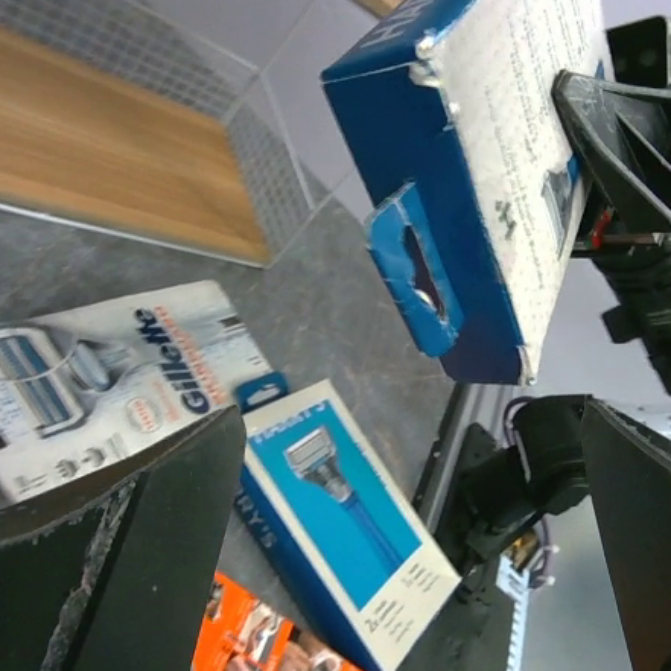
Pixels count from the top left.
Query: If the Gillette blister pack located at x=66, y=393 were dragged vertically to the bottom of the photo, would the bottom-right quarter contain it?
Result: no
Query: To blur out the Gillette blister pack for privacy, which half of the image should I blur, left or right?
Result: left
